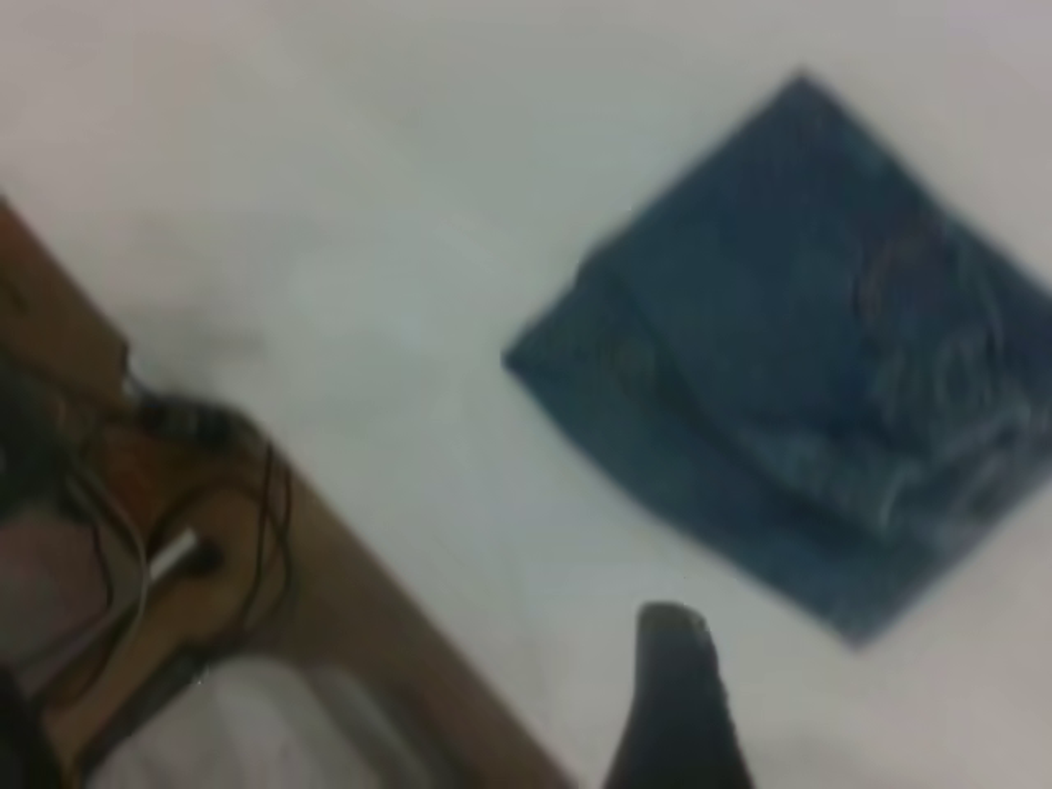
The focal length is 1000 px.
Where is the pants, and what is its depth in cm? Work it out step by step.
Location: (789, 347)
Edges: (641, 214), (988, 528)
Size in pixels = √((988 − 641)² + (528 − 214)²) = 468 px
Physical size ≈ 25.4 cm
Distance from the camera = focal length × physical size / size in pixels = 1000 × 25.4 / 468 = 54.3 cm
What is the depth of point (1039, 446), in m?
0.515
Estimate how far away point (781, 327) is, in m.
0.557
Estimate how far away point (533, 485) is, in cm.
55.8
